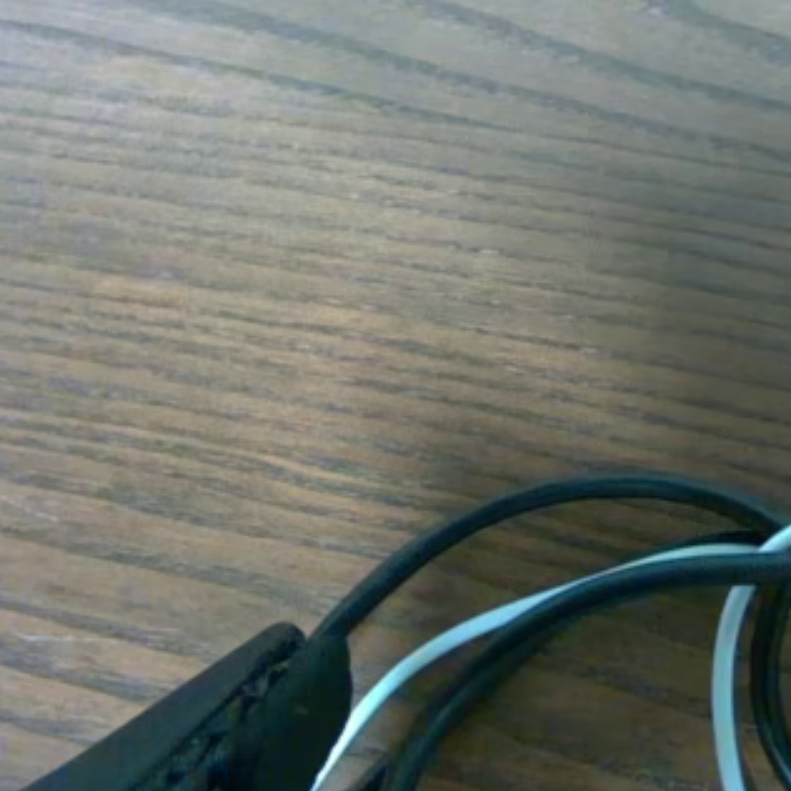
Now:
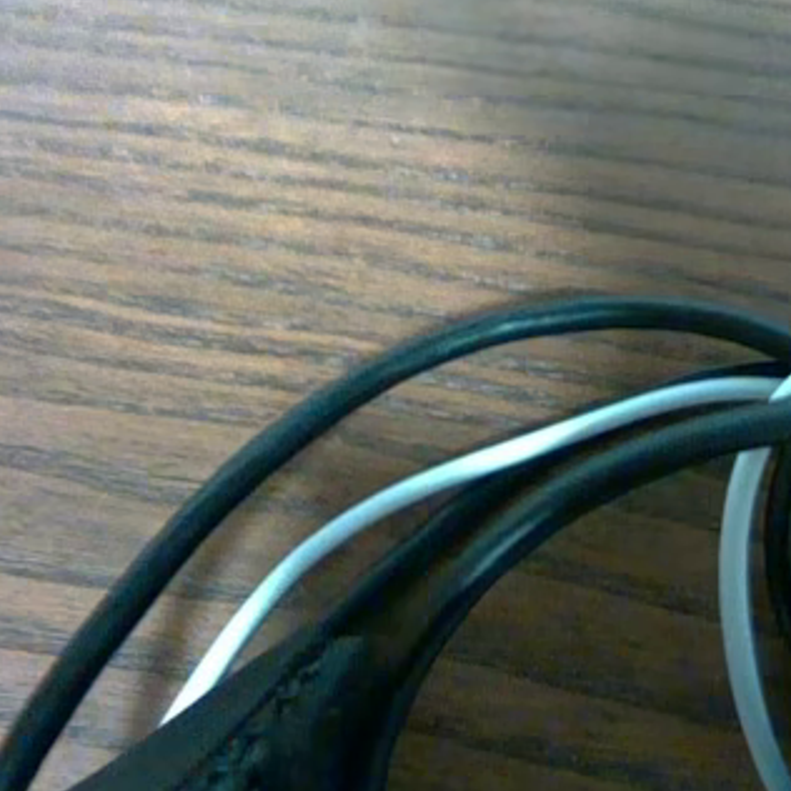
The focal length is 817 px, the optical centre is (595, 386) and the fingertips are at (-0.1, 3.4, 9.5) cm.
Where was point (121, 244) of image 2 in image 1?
[303, 416]
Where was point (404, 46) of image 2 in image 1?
[516, 272]
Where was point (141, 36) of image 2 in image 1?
[322, 258]
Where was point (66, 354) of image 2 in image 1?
[260, 499]
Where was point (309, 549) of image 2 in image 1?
[426, 656]
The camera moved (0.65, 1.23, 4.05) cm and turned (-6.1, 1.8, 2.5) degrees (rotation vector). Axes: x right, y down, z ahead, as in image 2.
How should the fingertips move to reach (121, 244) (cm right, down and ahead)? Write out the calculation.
In image 1: (303, 416)
Lens distortion: small
With the camera's turn undone = (303, 416) rotated by (6.1, -1.8, -2.5) degrees = (273, 342)
Disparity in x = 273 - 121 = 152 px
Pixels from centre = 273 - 595 = -322 px
Depth = (focal length × move right - pixels from centre × move ahead) / disparity = (817 × 0.65 - (-322) × 4.05) / 152 = (531.05 - (-1304.1)) / 152 = 1835.15 / 152 = 12.1 cm
Right of the camera = (x - centre x) × depth / focal length = (121 - 595) × 12.1 / 817 = -7.0 cm
Down from the camera = (y - centre y) × depth / focal length = (244 - 386) × 12.1 / 817 = -2.1 cm
From the fingertips = (right, down, depth) - fingertips = (-7.0, -2.1, 12.1) - (-0.1, 3.4, 9.5) = (-6.9, -5.5, 2.6) cm
Between the fingers? no
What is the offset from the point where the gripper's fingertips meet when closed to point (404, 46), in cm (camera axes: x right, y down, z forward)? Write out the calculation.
In image 1: (516, 272)
Lens distortion: small
With the camera's turn undone = (516, 272) rotated by (6.1, -1.8, -2.5) degrees = (481, 185)
Disparity in y = 185 - 46 = 139 px
Pixels from centre = 185 - 386 = -201 px
Depth = (focal length × move down - pixels from centre × move ahead) / disparity = (817 × 1.23 - (-201) × 4.05) / 139 = (1004.91 - (-814.05)) / 139 = 1818.96 / 139 = 13.1 cm
Right of the camera = (x - centre x) × depth / focal length = (404 - 595) × 13.1 / 817 = -3.1 cm
Down from the camera = (y - centre y) × depth / focal length = (46 - 386) × 13.1 / 817 = -5.5 cm
From the fingertips = (right, down, depth) - fingertips = (-3.1, -5.5, 13.1) - (-0.1, 3.4, 9.5) = (-3.0, -8.9, 3.6) cm
Between the fingers? no
